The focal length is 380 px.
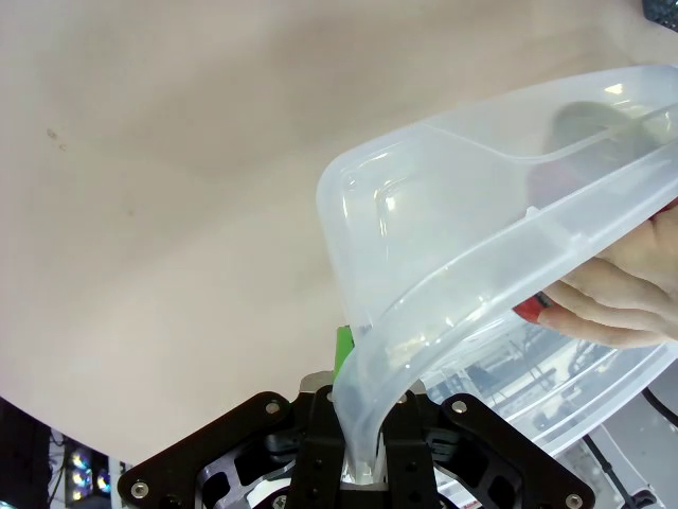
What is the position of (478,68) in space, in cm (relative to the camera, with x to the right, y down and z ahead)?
(12.0, -16.5, 28.8)

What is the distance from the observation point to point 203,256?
31.6 centimetres

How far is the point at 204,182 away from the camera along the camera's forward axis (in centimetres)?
27.8

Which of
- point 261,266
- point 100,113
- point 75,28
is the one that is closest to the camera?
point 75,28

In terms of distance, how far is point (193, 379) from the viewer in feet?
1.341

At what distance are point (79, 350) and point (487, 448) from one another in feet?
1.293

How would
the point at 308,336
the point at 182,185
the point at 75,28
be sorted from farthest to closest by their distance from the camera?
the point at 308,336
the point at 182,185
the point at 75,28

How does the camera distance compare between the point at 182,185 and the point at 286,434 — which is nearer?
the point at 286,434

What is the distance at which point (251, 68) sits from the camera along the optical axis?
0.237 metres

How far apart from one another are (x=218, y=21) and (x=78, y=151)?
13.4 cm

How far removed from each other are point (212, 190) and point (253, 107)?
72mm

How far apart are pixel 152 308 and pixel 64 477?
2139mm

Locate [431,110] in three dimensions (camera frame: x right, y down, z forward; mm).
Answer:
(76, -122, 292)

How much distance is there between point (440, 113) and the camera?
0.966ft

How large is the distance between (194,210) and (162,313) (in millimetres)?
116

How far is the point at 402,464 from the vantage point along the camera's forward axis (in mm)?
82

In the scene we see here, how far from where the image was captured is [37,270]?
26.3cm

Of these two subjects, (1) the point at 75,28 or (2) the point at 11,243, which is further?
(2) the point at 11,243

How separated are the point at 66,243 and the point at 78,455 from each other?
212.8 cm

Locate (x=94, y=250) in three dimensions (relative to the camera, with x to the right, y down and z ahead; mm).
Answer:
(-203, -8, 275)

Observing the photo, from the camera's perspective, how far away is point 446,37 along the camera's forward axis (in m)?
0.263

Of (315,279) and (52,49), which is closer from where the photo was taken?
(52,49)

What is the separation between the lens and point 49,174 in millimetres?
224
